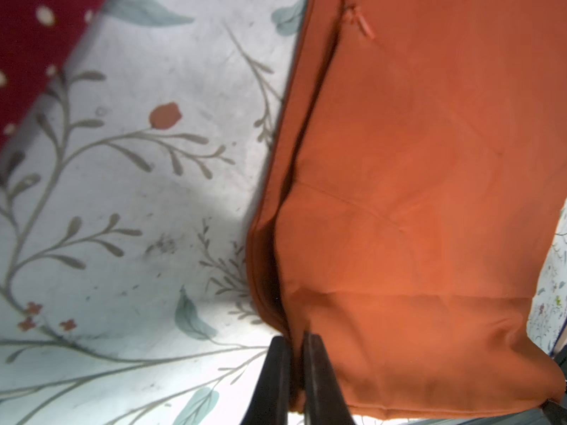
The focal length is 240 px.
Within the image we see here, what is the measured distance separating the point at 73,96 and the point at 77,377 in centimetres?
9.3

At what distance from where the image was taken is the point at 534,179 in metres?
0.206

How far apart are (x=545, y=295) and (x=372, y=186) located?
42.7cm

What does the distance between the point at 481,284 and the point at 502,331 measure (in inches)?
3.17

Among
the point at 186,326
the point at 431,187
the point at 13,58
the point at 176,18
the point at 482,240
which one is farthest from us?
the point at 482,240

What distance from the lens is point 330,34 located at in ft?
0.342

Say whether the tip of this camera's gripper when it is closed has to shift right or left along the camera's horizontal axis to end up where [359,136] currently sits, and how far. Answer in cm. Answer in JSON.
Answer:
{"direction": "right", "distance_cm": 3.2}

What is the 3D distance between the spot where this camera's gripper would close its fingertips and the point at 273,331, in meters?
0.034

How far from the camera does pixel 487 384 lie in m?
0.203

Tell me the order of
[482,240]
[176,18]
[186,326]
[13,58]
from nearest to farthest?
[13,58] → [176,18] → [186,326] → [482,240]

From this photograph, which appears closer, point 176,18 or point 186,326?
point 176,18

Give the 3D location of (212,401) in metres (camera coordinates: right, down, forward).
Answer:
(-0.035, 0.086, 0.118)

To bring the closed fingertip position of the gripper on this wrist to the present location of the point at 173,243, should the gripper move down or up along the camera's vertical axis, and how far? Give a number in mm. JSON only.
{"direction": "up", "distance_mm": 39}

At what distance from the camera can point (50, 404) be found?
89mm

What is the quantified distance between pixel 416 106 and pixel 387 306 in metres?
0.108

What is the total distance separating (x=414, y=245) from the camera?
0.140 meters

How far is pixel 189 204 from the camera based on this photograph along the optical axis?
98 mm

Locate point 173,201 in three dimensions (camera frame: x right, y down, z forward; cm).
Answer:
(-4.3, -0.4, 9.5)

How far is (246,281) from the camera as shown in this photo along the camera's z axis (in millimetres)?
115

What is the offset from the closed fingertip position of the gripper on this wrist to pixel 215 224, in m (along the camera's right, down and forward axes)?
(-0.033, -0.046, 0.008)

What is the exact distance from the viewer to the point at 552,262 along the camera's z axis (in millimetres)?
327

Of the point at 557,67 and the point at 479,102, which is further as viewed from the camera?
the point at 557,67

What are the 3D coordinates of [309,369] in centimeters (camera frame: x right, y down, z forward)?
(0.8, 4.6, 7.4)

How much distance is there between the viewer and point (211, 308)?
110mm

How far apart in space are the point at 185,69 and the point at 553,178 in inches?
13.35

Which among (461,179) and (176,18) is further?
(461,179)
